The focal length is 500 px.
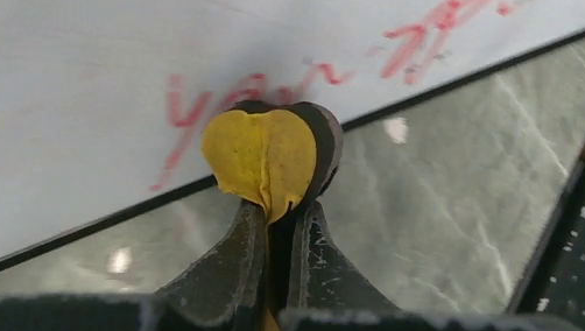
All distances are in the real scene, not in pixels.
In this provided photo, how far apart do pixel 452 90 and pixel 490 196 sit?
0.142ft

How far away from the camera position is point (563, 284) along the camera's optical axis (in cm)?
19.5

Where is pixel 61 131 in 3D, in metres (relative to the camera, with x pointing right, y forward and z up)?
(-0.058, 0.127, 0.009)

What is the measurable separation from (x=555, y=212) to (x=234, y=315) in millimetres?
170

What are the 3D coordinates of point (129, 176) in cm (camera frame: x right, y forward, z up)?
(-4.8, 15.0, -0.3)

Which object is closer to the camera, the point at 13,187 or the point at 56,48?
the point at 56,48

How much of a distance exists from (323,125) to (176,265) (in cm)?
7.8

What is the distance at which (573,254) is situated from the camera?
19.6 centimetres

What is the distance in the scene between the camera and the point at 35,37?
0.107 meters

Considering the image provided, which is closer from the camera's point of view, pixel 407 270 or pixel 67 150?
pixel 67 150

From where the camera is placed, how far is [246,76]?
0.133 meters

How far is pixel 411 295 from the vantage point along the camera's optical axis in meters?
0.184

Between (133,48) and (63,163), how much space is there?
4.1 cm

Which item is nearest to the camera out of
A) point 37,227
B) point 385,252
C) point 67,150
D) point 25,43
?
point 25,43

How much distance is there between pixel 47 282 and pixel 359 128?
0.379 feet

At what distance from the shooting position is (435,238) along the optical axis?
0.186 m

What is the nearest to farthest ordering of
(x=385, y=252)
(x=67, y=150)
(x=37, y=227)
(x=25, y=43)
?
1. (x=25, y=43)
2. (x=67, y=150)
3. (x=37, y=227)
4. (x=385, y=252)

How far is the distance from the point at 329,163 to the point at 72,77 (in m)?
0.064

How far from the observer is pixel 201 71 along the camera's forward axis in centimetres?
12.8

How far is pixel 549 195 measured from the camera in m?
0.195

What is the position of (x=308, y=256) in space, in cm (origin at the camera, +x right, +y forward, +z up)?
(0.3, 9.6, -1.7)

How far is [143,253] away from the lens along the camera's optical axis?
0.551 ft

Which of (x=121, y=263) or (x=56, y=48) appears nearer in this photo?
(x=56, y=48)
